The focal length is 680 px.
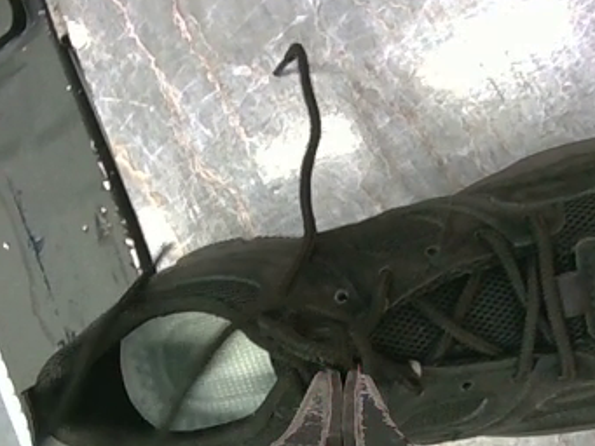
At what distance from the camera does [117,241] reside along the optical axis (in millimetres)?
363

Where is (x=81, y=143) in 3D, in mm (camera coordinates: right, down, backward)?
(-111, -40, -369)

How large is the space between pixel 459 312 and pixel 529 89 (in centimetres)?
11.6

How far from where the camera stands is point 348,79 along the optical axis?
0.301 m

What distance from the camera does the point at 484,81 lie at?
0.274 metres

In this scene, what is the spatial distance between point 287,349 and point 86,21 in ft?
0.787

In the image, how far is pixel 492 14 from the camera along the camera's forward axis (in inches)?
10.71

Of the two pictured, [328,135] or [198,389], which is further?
[328,135]

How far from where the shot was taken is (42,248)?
1.261 feet

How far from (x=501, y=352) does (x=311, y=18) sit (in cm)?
17.8

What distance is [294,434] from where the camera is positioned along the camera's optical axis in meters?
0.105

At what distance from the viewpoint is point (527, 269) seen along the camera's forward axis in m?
0.192

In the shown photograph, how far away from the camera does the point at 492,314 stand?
19.5 centimetres

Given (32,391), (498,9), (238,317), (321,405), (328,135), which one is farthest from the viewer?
(328,135)

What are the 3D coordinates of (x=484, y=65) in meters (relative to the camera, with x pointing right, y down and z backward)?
(0.075, -0.063, -0.274)

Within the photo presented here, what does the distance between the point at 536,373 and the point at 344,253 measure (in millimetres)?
68

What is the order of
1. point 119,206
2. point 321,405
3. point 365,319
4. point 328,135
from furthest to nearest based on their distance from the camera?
1. point 119,206
2. point 328,135
3. point 365,319
4. point 321,405

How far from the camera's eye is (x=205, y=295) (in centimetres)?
23.0

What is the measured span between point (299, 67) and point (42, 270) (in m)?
0.184

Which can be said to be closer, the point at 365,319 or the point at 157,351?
the point at 365,319

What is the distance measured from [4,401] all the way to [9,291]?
0.218ft

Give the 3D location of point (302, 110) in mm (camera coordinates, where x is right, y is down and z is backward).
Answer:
(3, -49, -312)

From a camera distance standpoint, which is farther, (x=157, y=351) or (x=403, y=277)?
(x=157, y=351)
